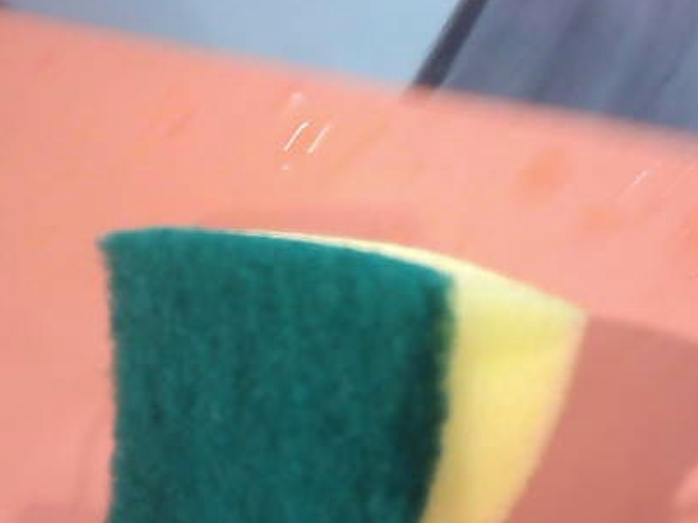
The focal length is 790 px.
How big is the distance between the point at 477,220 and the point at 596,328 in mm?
57

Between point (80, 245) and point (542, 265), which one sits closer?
point (542, 265)

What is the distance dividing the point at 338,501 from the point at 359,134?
0.734 ft

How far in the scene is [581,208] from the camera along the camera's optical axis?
0.828ft

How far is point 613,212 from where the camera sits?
0.812 ft

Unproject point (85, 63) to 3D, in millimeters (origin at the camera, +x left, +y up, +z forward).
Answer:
(119, 90, 376)

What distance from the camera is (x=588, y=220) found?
24.9 cm

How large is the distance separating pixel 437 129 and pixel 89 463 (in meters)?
0.166

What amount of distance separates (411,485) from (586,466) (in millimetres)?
144

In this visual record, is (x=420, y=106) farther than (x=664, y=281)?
Yes

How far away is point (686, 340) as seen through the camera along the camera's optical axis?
219mm

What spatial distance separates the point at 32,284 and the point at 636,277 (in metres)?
0.225

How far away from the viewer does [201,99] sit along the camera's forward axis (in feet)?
1.109

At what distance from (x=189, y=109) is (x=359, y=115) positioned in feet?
0.253

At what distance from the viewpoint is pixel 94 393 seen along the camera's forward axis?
0.281 meters

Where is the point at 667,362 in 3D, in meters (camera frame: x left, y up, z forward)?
(-0.091, -0.029, 0.218)

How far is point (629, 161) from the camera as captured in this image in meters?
0.255

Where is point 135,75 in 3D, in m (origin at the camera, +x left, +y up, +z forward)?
(0.092, 0.081, 0.360)

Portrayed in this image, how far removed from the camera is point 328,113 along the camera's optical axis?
31.1 centimetres

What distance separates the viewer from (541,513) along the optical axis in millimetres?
210
